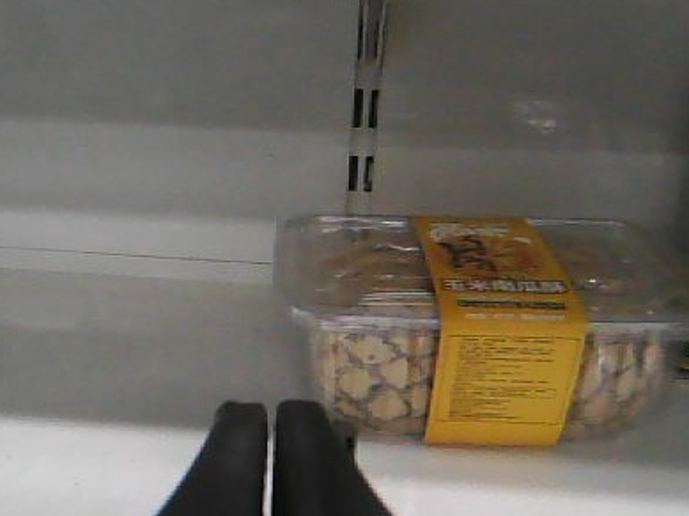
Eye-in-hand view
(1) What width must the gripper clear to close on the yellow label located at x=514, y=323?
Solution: About 7.1 centimeters.
